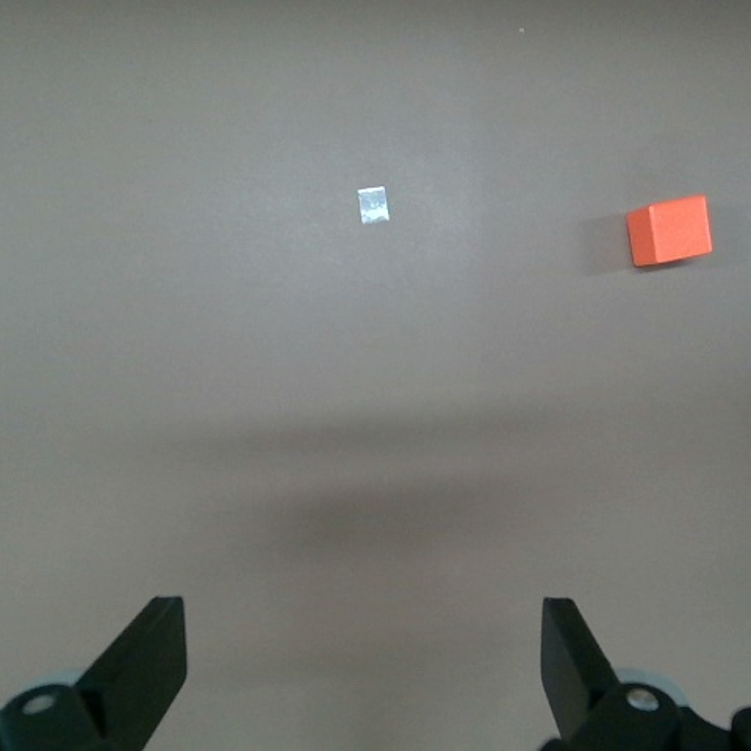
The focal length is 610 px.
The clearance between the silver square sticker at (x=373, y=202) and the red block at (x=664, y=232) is 0.213 metres.
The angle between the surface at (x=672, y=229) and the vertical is 87 deg.
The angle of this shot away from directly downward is 7 deg.
